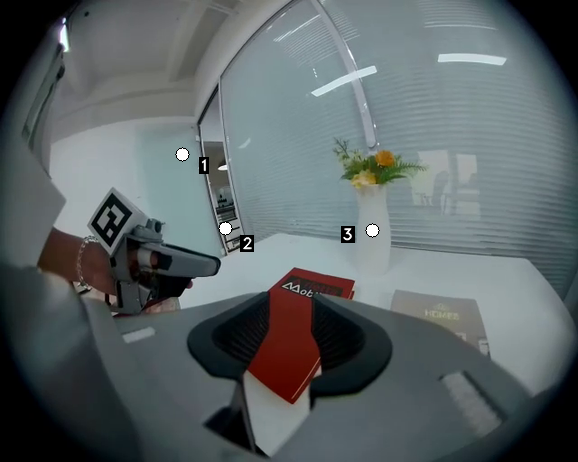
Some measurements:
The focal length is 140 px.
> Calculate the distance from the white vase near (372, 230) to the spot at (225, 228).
260.3 centimeters
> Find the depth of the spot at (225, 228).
245.6 centimeters
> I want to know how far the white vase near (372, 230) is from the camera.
29.9 centimeters
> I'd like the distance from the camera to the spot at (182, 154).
154.7 centimeters
